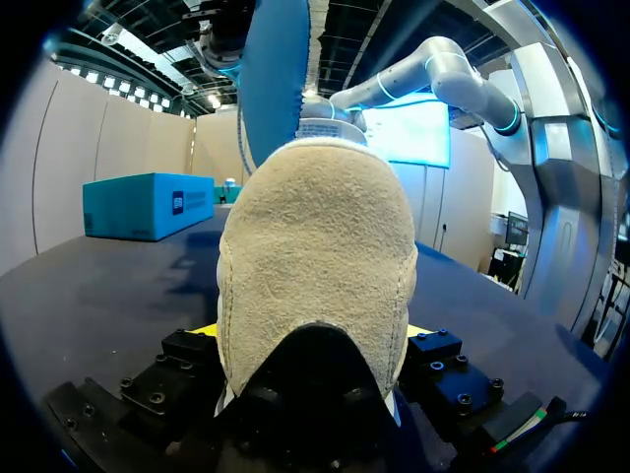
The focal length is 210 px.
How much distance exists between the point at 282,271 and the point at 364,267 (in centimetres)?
2.8

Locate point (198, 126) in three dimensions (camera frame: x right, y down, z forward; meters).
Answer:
(-1.560, -1.557, 2.204)

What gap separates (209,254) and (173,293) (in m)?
0.135

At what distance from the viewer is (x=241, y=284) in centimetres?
6.9

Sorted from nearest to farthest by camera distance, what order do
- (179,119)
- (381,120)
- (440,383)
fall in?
(440,383) < (381,120) < (179,119)

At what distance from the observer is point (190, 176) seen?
0.468 metres

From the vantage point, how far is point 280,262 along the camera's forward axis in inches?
2.69

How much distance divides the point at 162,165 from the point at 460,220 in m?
3.744

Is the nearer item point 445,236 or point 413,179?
point 413,179

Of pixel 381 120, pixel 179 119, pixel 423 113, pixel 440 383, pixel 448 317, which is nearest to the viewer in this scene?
pixel 440 383

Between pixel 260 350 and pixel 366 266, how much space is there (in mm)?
46

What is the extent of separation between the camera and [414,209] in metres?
2.073

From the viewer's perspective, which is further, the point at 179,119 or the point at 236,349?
the point at 179,119

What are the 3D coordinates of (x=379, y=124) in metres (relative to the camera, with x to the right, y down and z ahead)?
(0.564, -0.992, 1.512)

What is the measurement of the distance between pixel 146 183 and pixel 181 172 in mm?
2531

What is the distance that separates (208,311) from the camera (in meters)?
0.166

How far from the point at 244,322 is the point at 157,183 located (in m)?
0.410

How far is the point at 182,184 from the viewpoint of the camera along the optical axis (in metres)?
0.431

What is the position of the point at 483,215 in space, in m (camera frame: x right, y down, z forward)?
(2.274, -0.346, 2.073)

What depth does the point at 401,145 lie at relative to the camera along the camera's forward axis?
144.8 cm

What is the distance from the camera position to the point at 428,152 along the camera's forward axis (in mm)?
1330

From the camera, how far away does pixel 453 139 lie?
1.896 metres

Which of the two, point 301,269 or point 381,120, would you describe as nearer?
point 301,269
